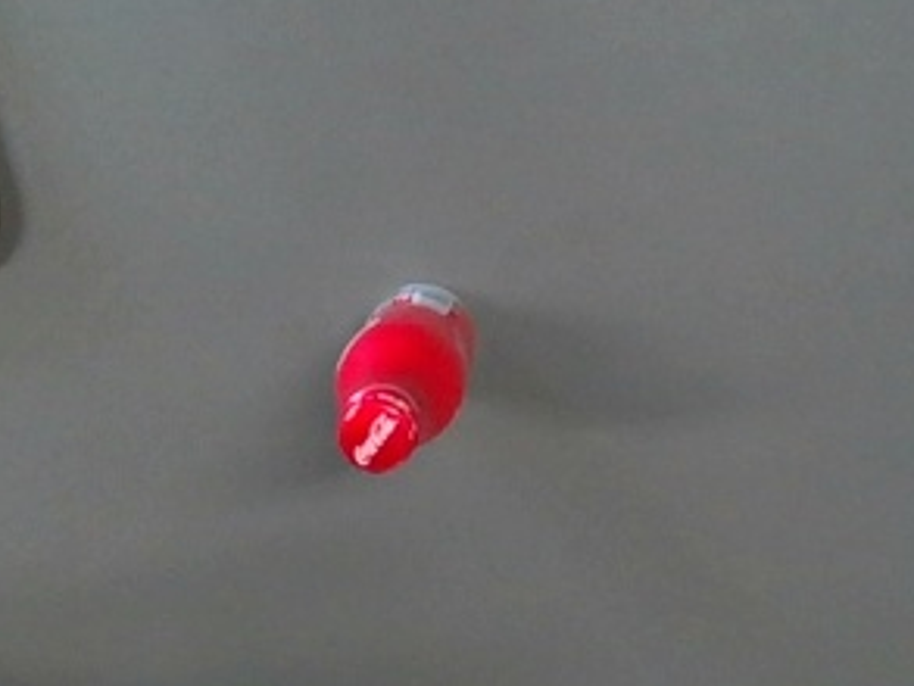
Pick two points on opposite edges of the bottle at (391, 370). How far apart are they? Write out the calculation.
Real span: about 5.0 cm
Endpoints: (354, 341), (451, 419)
Span in pixels = sqrt((451 - 354)^2 + (419 - 341)^2) = 124 px
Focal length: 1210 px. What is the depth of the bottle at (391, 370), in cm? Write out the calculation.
Depth = focal length * real span / span in pixels = 1210 * 5.0 / 124 = 48.8 cm
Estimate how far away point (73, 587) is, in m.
0.610
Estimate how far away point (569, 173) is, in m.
0.567
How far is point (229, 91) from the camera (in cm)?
55.0
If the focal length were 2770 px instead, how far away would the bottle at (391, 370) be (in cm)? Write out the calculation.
Depth = focal length * real span / span in pixels = 2770 * 5.0 / 124 = 111.7 cm
